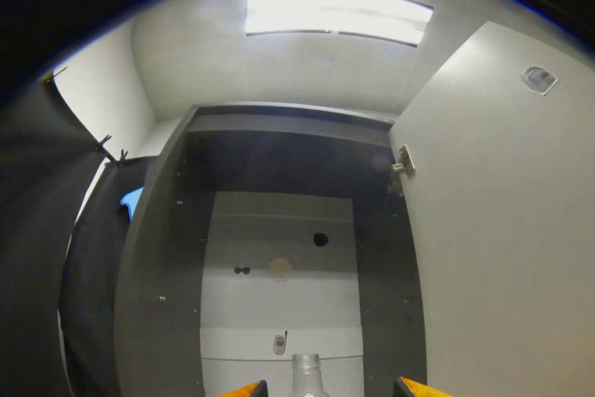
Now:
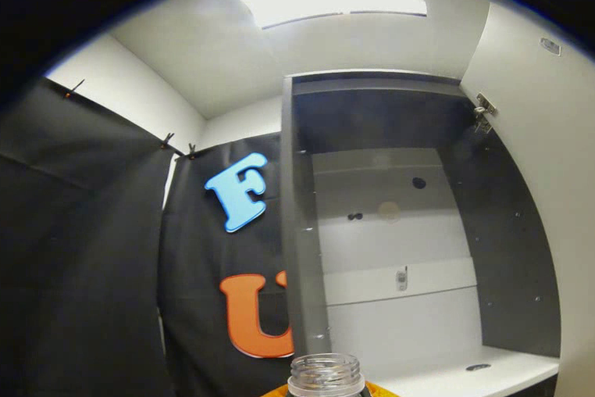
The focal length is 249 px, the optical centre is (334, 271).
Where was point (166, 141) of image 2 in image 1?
[102, 143]
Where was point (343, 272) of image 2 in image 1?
[221, 328]
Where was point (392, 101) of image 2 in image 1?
[303, 146]
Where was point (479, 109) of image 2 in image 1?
[396, 166]
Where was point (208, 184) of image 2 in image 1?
[124, 199]
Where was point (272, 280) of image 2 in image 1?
hidden
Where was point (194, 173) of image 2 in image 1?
[115, 183]
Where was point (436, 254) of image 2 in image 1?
[322, 320]
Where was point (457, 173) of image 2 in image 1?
[363, 232]
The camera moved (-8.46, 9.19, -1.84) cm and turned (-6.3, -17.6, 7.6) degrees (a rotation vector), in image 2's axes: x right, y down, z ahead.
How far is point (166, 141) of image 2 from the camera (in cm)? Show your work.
Same point in image 1: (102, 143)
Lens distortion: too large to triangulate
Depth ≈ 76.2 cm
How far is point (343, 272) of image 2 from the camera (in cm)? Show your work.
Same point in image 1: (221, 328)
Lens distortion: too large to triangulate
Depth ≈ 51.8 cm
